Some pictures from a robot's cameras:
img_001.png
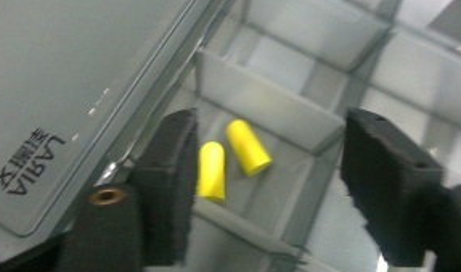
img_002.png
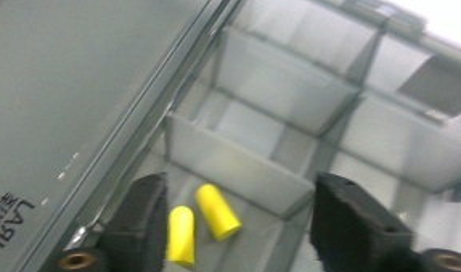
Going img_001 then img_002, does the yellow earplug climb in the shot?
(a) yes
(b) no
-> (b) no
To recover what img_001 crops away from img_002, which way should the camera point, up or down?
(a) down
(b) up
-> (b) up
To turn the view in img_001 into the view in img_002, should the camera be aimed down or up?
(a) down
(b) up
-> (b) up
